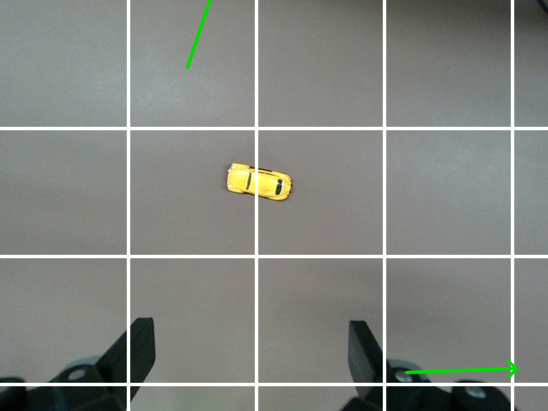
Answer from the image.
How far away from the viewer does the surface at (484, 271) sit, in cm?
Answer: 58.7 cm
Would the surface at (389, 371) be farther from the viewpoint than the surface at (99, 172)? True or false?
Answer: false
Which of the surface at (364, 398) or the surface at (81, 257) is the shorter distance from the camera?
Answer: the surface at (364, 398)
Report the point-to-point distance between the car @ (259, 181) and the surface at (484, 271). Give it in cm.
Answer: 43.0 cm
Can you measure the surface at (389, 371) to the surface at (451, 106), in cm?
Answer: 56.1 cm
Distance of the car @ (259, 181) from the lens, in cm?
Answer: 53.5 cm
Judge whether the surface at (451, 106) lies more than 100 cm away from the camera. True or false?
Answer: false
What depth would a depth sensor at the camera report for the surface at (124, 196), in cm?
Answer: 57.2 cm
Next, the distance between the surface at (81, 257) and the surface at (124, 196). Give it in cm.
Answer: 13.8 cm
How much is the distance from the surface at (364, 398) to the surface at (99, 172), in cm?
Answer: 58.7 cm
